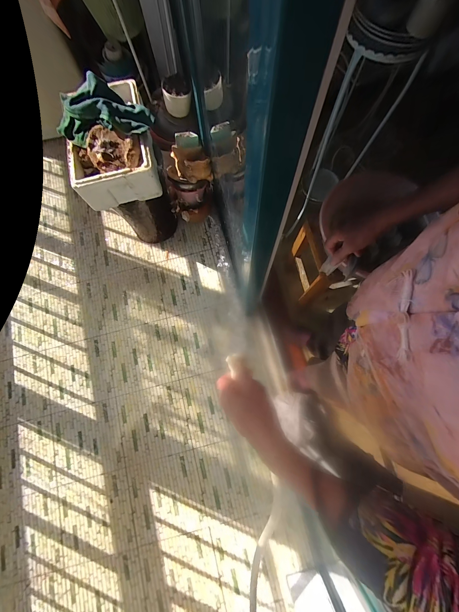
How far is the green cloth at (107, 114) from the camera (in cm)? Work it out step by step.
Opposite edges: (79, 87), (146, 132)
Physical span ≈ 25.8 cm
Span in the image = √((146 - 79)² + (132 - 87)²) = 81 px
Focal length ≈ 260 px
Depth = focal length × physical span / span in the image = 260 × 25.8 / 81 = 82.8 cm
